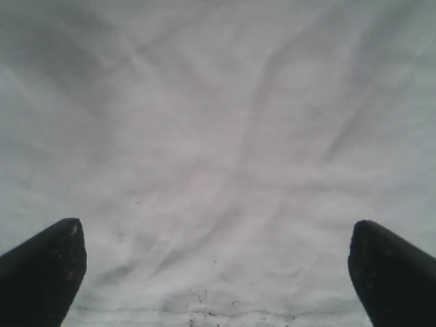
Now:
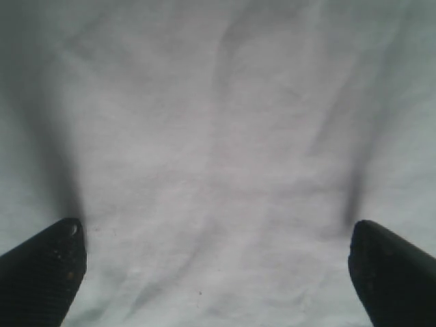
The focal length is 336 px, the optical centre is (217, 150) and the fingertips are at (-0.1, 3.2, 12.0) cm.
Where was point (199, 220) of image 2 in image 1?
[221, 203]
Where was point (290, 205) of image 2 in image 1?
[301, 198]
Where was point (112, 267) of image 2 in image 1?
[145, 233]
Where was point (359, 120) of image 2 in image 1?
[369, 136]
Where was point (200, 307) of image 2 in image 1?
[213, 272]
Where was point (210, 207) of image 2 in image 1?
[232, 193]
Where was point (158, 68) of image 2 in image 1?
[208, 78]
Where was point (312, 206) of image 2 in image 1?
[320, 201]
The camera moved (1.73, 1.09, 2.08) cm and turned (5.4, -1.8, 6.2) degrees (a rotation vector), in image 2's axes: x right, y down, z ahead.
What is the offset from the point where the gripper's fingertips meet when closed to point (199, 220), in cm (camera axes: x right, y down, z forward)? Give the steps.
Same point in image 1: (221, 203)
Lens distortion: small
Corrected for the turn = (221, 203) rotated by (-5.4, 1.8, -6.2) degrees = (239, 235)
Disparity in x = 239 - 199 = 40 px
Pixels from centre = 239 - 217 = 22 px
Depth = (focal length * move right - pixels from centre * move ahead) / disparity = (336 * 1.73 - 22 * 2.08) / 40 = (581.28 - 45.76) / 40 = 535.52 / 40 = 13.4 cm
Right of the camera = (x - centre x) * depth / focal length = (199 - 217) * 13.4 / 336 = -0.7 cm
Down from the camera = (y - centre y) * depth / focal length = (220 - 150) * 13.4 / 336 = 2.8 cm
From the fingertips = (right, down, depth) - fingertips = (-0.7, 2.8, 13.4) - (-0.1, 3.2, 12.0) = (-0.6, -0.4, 1.4) cm
Between the fingers? maybe
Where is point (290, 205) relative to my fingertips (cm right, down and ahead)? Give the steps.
Same point in image 1: (301, 198)
Lens distortion: small
Corrected for the turn = (301, 198) rotated by (-5.4, 1.8, -6.2) degrees = (320, 221)
Disparity in x = 320 - 290 = 30 px
Pixels from centre = 320 - 217 = 103 px
Depth = (focal length * move right - pixels from centre * move ahead) / disparity = (336 * 1.73 - 103 * 2.08) / 30 = (581.28 - 214.24) / 30 = 367.04 / 30 = 12.2 cm
Right of the camera = (x - centre x) * depth / focal length = (290 - 217) * 12.2 / 336 = 2.7 cm
Down from the camera = (y - centre y) * depth / focal length = (205 - 150) * 12.2 / 336 = 2.0 cm
From the fingertips = (right, down, depth) - fingertips = (2.7, 2.0, 12.2) - (-0.1, 3.2, 12.0) = (2.8, -1.2, 0.2) cm
Between the fingers? maybe
